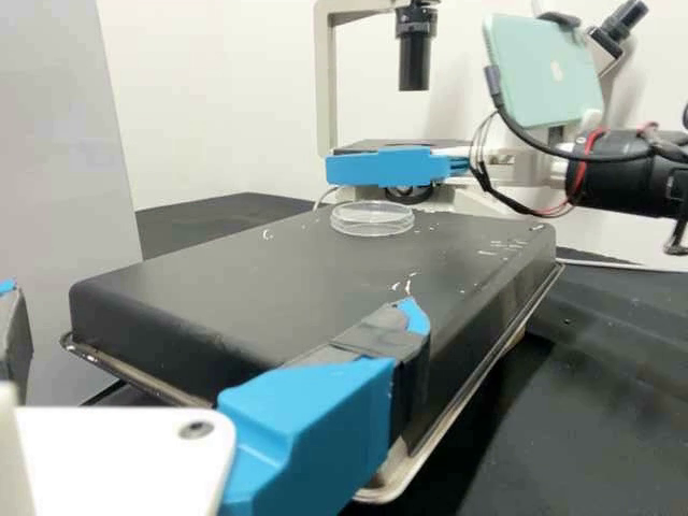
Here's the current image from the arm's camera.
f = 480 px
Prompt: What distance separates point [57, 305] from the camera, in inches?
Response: 14.3 in or so.

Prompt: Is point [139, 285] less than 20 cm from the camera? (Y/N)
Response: N

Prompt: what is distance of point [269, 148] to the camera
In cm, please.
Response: I'd estimate 110.4 cm.

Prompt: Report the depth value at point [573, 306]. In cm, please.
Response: Somewhere near 53.2 cm.

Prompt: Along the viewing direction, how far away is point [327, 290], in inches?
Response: Estimated at 12.6 in.

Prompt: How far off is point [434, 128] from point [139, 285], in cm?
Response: Around 65.2 cm, point to point.

